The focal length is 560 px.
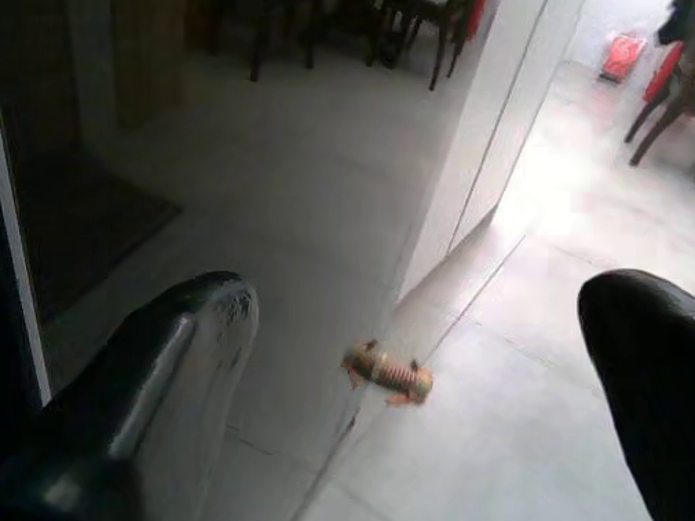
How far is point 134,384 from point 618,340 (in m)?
0.072

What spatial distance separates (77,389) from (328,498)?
0.926m

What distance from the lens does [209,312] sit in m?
0.082

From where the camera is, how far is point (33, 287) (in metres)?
0.125

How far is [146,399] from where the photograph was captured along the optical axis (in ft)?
0.209

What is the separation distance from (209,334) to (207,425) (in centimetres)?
1.3

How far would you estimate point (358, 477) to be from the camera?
3.098ft

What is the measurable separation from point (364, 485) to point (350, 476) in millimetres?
28

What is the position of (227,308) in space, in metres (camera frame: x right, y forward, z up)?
(-0.019, 0.090, -0.008)

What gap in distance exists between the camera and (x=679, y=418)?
0.072 meters

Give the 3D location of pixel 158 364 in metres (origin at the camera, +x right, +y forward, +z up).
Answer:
(-0.023, 0.068, -0.013)

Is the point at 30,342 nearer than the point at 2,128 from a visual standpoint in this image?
No

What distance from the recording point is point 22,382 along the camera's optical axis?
0.428 feet

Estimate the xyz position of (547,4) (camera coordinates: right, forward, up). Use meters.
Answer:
(0.341, 0.925, 0.437)

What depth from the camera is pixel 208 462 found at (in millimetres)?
82

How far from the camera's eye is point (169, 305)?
8.0 cm

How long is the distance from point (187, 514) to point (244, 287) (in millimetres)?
39

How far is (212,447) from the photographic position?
3.33 inches

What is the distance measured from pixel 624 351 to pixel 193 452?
0.216 feet
